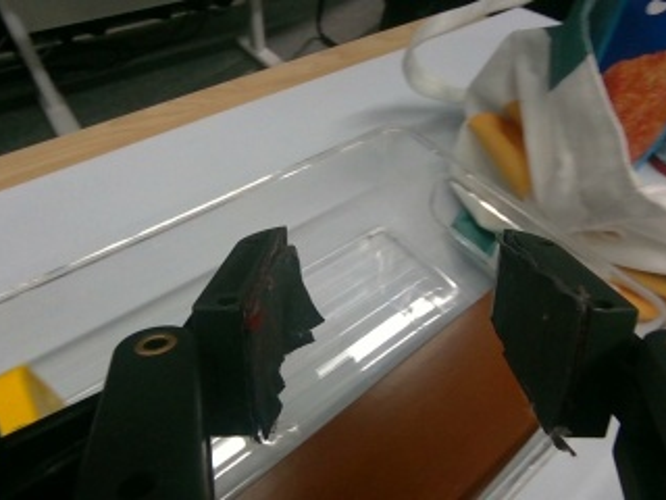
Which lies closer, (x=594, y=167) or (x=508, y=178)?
(x=594, y=167)

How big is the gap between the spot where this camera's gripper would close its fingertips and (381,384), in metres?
0.068

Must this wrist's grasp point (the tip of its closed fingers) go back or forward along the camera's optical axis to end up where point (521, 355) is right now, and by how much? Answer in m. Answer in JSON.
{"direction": "back", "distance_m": 0.021}

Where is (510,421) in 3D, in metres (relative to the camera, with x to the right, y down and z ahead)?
(0.060, 0.058, 0.150)

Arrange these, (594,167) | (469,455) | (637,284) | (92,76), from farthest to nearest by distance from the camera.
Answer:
(92,76) → (637,284) → (594,167) → (469,455)

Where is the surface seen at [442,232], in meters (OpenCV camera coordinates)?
(0.072, -0.012, 0.295)

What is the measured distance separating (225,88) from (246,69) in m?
1.381

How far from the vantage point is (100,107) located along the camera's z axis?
1540 mm

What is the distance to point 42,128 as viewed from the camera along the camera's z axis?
4.786 feet

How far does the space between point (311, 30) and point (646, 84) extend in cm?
192.4

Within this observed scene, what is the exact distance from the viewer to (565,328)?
7.5cm

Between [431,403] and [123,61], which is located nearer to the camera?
[431,403]

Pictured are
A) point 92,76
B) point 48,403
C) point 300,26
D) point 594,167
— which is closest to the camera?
point 48,403

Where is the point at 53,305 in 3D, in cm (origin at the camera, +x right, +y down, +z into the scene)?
(-15.6, 3.1, 25.7)

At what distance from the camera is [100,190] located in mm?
322

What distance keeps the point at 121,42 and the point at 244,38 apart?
1.627 ft

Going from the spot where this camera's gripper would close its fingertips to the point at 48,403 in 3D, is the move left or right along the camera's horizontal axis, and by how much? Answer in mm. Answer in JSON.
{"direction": "left", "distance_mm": 75}

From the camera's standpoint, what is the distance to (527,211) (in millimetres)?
246

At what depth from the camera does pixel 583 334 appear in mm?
71

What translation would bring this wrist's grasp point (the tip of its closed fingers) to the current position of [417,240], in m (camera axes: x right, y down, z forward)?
(0.040, -0.008, 0.180)

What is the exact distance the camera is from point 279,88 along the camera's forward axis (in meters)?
0.455

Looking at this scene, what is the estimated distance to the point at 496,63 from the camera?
0.304 m

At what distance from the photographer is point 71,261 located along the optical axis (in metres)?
0.279

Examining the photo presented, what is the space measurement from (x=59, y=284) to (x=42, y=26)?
4.875 ft

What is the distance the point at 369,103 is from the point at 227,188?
0.520 feet

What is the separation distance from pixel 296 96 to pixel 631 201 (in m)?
0.302

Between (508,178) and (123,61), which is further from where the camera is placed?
(123,61)
